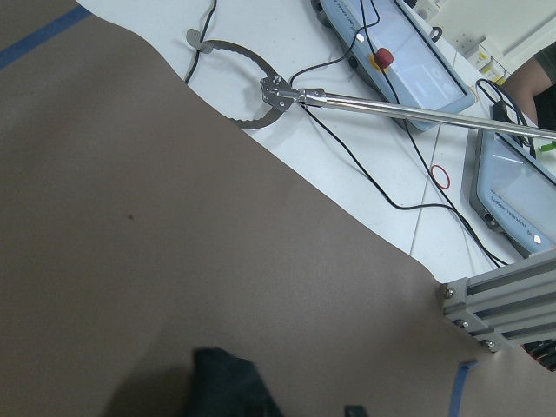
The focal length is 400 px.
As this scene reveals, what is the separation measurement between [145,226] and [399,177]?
1.389 feet

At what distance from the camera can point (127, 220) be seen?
0.811ft

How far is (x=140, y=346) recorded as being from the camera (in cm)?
22.2

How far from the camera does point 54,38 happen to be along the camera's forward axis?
0.274 meters

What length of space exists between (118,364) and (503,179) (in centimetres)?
66.9

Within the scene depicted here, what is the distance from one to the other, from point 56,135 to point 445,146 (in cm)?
60.5

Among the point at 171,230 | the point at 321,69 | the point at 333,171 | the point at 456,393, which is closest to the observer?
the point at 171,230

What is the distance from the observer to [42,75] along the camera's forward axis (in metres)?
0.259

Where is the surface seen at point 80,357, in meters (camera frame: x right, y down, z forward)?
(-0.101, 0.075, 0.205)

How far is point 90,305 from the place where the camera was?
21.8cm

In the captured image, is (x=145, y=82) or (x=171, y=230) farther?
(x=145, y=82)

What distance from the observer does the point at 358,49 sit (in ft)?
2.015

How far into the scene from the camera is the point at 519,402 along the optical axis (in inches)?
13.87

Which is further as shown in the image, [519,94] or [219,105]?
[519,94]

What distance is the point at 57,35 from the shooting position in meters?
0.277

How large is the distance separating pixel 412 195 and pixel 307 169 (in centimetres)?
18.0

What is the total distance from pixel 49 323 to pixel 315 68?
49.7cm

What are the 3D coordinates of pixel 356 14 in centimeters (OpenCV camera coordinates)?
(12.6, -31.6, 64.9)

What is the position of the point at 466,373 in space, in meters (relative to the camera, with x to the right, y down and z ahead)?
(0.155, 0.134, 0.333)

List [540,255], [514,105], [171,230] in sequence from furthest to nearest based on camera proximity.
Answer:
[514,105] > [540,255] > [171,230]

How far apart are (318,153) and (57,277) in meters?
0.365

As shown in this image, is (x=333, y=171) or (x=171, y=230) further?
(x=333, y=171)

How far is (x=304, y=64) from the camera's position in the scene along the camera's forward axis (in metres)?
0.582
